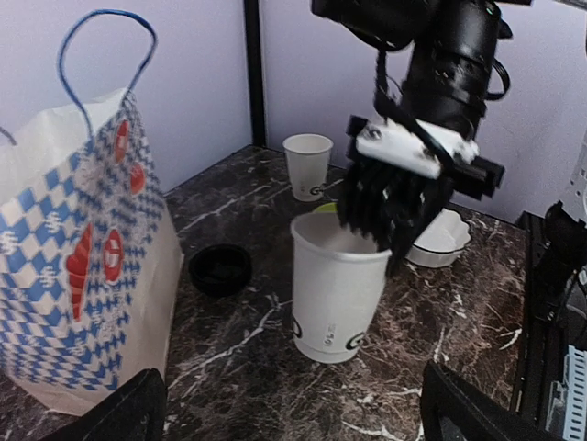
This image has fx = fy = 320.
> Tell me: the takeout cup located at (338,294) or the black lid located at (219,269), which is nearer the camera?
That's the takeout cup.
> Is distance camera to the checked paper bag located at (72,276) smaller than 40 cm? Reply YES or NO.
YES
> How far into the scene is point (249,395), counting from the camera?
Roughly 31.1 cm from the viewpoint.
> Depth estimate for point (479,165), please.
Estimated at 15.5 cm.
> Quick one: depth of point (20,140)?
The camera is 26.4 cm from point (20,140).
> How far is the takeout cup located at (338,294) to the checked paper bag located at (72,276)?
About 18.7 cm.
